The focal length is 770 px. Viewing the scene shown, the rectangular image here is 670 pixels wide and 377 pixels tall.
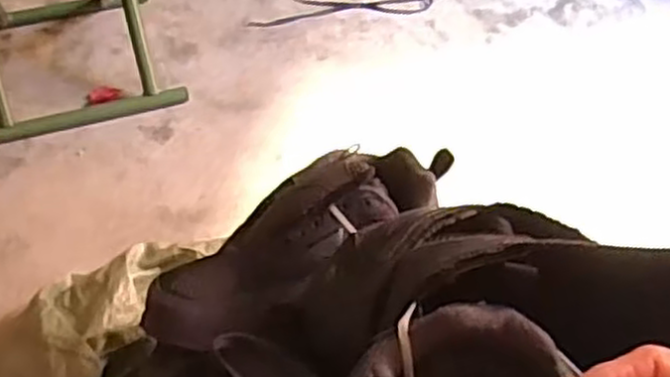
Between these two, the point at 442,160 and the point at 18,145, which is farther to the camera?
the point at 18,145

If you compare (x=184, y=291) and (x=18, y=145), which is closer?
(x=184, y=291)

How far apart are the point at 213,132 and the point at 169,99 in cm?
8.6

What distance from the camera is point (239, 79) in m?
1.188

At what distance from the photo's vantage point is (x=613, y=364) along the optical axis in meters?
0.315

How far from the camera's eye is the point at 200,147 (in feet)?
3.548

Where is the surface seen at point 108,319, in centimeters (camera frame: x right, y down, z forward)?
(-22.1, 12.8, 74.4)

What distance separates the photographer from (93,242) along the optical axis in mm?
977

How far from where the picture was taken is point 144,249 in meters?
0.807

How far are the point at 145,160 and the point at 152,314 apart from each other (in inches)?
21.09

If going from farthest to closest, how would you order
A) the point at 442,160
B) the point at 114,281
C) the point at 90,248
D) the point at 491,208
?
the point at 90,248 > the point at 114,281 > the point at 442,160 > the point at 491,208

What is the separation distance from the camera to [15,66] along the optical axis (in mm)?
1148

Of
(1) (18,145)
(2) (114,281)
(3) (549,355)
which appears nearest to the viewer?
(3) (549,355)

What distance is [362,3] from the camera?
51.91 inches

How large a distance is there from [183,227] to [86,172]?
0.165m

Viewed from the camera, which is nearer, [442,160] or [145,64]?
[442,160]

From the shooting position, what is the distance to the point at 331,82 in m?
1.197

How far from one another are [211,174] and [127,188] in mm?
114

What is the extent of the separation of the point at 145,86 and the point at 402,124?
0.386 m

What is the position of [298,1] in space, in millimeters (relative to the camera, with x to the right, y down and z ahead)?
(-64, -321, 1317)

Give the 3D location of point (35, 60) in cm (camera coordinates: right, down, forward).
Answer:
(-46.0, -19.7, 116.7)

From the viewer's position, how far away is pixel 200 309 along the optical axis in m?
0.540

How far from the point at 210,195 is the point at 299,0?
453 mm
